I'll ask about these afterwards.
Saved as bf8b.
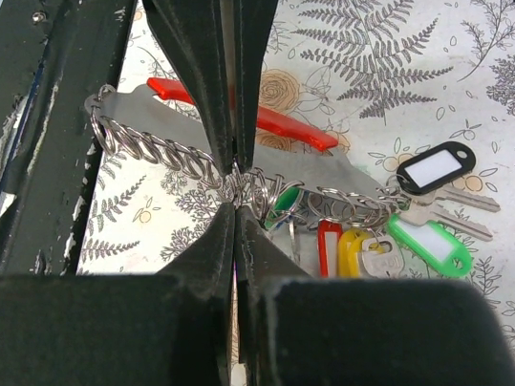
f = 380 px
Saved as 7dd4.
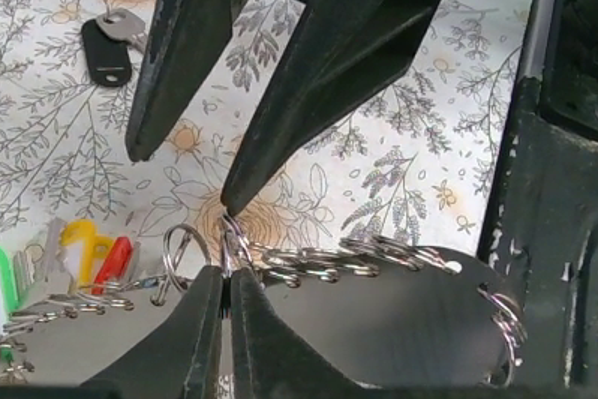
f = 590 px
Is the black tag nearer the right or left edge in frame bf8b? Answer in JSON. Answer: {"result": "right"}
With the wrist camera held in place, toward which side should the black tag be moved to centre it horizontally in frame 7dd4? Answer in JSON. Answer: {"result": "right"}
